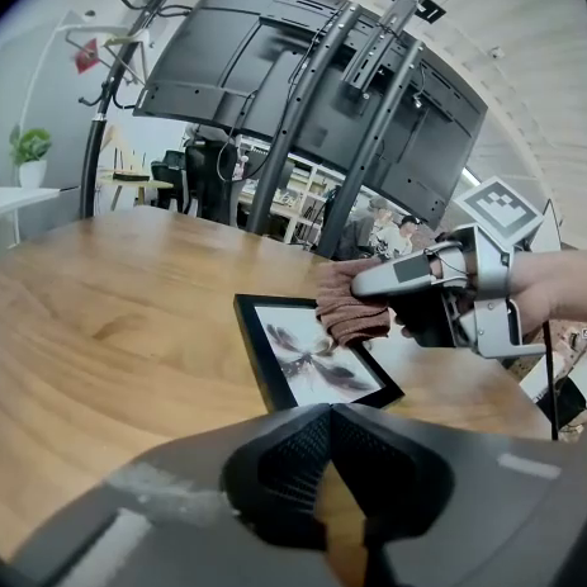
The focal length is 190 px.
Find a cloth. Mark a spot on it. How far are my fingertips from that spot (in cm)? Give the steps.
Where the fingertips would meet: at (333, 393), depth ≈ 11.0 cm
Cloth: at (350, 318), depth ≈ 18.7 cm
Forward = object depth - fingertip depth = 18.7 - 11.0 = 7.7 cm
Right of the fingertips ≈ 2.2 cm
Down from the fingertips ≈ -4.0 cm
Total distance = √(forward² + right² + down²) = √(7.7² + 2.2² + (-4.0)²) = 9.0 cm
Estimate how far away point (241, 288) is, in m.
0.23
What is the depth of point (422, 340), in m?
0.20
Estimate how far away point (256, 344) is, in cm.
14.6
